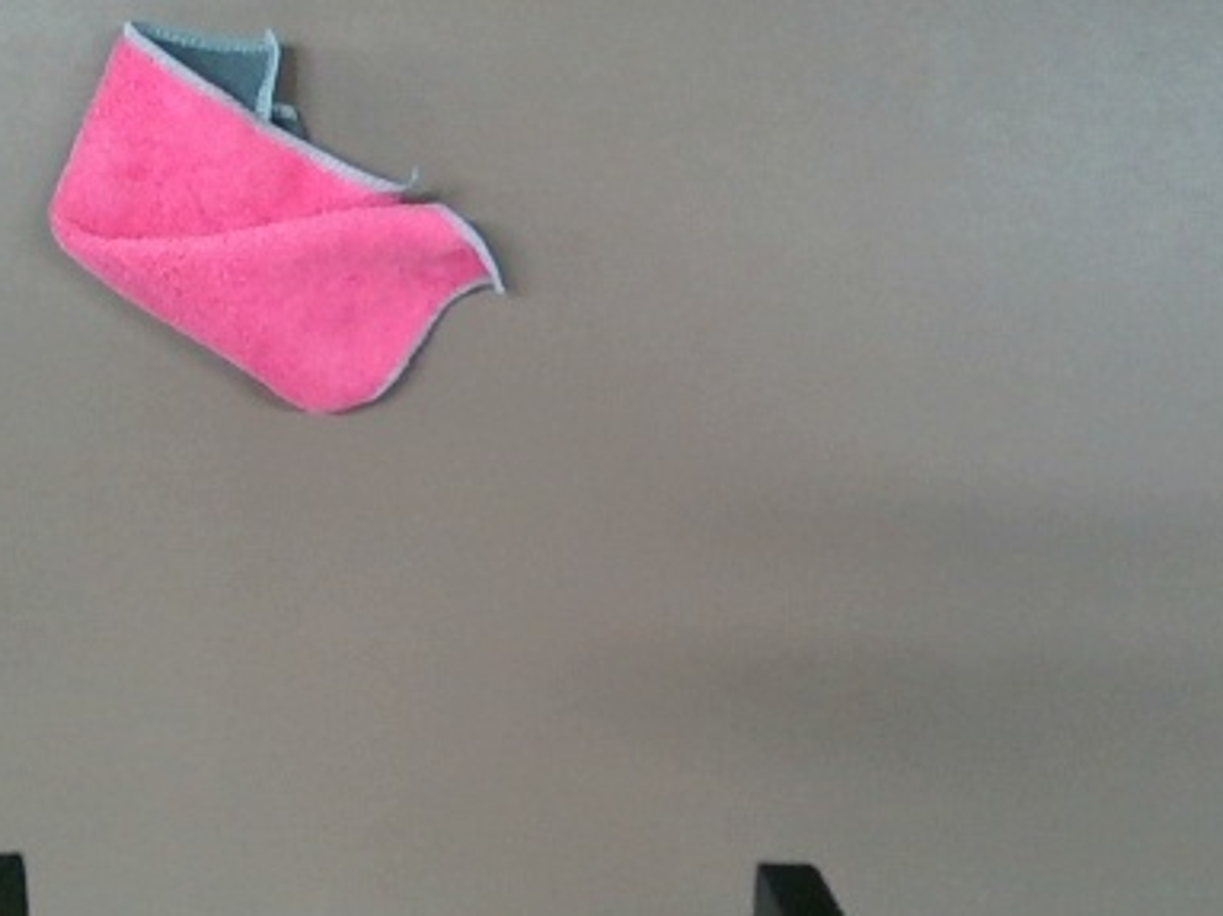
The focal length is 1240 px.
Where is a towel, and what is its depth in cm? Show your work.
Position in the image: (279, 256)
Opposite edges: (102, 79), (405, 371)
Size in pixels = √((405 − 102)² + (371 − 79)²) = 421 px
True size ≈ 18.0 cm
Distance = focal length × true size ÷ size in pixels = 1240 × 18.0 ÷ 421 = 53.0 cm
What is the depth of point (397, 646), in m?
0.595
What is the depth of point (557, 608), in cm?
59.2
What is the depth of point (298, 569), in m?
0.588
